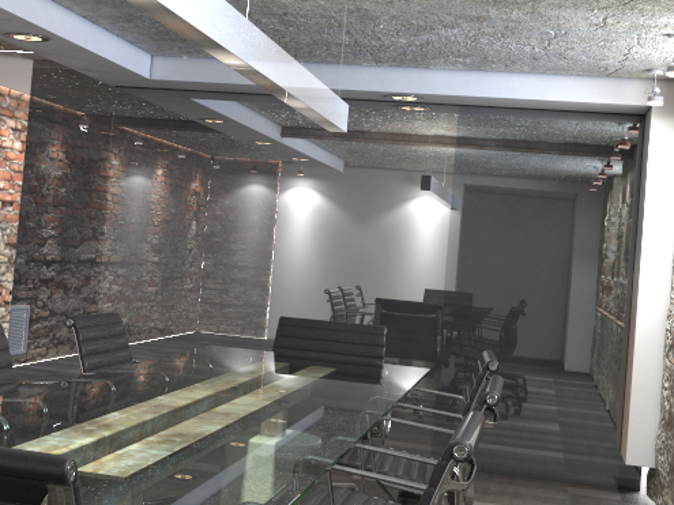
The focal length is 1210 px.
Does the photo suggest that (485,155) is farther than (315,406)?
Yes

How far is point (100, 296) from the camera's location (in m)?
7.15

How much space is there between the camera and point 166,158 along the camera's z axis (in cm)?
709

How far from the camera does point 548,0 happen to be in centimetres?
458

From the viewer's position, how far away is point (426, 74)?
254 inches

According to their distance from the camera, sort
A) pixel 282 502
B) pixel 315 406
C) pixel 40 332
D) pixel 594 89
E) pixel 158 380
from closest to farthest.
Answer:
pixel 282 502
pixel 315 406
pixel 158 380
pixel 594 89
pixel 40 332

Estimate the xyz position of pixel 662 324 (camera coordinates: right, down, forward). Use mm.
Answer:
(1627, 358, 6243)

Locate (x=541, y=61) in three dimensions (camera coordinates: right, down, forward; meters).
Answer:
(1.00, -0.94, 5.98)

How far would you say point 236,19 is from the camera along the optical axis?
3.06 meters

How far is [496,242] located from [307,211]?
3.55ft

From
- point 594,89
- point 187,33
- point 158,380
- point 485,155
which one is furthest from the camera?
point 485,155

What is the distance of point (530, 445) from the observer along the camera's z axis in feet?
22.0

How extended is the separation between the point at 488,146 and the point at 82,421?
14.4ft

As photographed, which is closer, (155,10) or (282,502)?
(282,502)

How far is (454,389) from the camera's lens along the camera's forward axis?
679cm

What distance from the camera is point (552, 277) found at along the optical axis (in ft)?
22.0

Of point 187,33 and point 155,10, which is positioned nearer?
point 155,10

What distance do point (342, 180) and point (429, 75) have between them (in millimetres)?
852

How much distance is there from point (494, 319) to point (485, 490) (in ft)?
3.26

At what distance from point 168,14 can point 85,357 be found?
1.88m

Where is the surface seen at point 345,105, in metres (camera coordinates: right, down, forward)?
(0.03, -0.59, 4.84)

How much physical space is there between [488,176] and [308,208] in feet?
3.38

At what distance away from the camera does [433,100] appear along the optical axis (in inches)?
263
